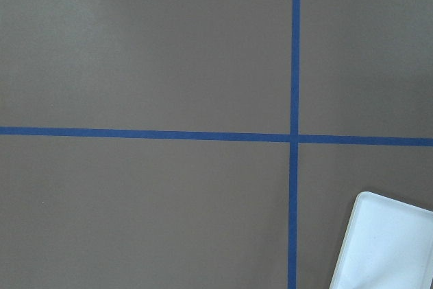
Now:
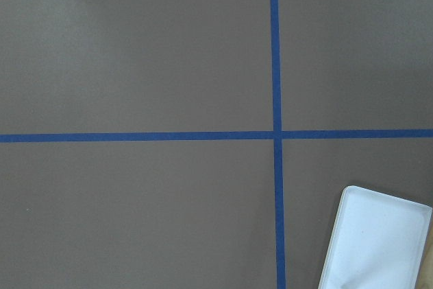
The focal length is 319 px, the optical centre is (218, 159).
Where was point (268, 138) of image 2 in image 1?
[284, 141]
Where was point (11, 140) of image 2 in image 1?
[31, 132]
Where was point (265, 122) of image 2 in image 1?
[282, 125]
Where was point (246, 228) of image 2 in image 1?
[260, 229]
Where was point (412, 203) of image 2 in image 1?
[425, 211]
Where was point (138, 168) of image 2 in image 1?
[155, 165]
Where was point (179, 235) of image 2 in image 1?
[192, 233]
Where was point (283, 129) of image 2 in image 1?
[299, 133]
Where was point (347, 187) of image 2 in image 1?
[361, 193]
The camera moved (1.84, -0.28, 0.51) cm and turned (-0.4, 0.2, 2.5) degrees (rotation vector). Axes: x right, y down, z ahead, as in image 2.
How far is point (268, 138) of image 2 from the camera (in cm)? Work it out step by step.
In image 1: (284, 141)
Lens distortion: small
Corrected for the turn = (284, 141) rotated by (0.4, -0.2, -2.5) degrees = (282, 136)
Disparity in x = 282 - 268 = 14 px
Pixels from centre = 282 - 218 = 64 px
Depth = (focal length * move right - pixels from centre * move ahead) / disparity = (319 * 1.84 - 64 * 0.51) / 14 = (586.96 - 32.64) / 14 = 554.32 / 14 = 39.6 cm
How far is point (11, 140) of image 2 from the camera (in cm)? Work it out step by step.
In image 1: (31, 132)
Lens distortion: small
Corrected for the turn = (31, 132) rotated by (0.4, -0.2, -2.5) degrees = (28, 138)
Disparity in x = 28 - 11 = 17 px
Pixels from centre = 28 - 218 = -190 px
Depth = (focal length * move right - pixels from centre * move ahead) / disparity = (319 * 1.84 - (-190) * 0.51) / 17 = (586.96 - (-96.9)) / 17 = 683.86 / 17 = 40.2 cm
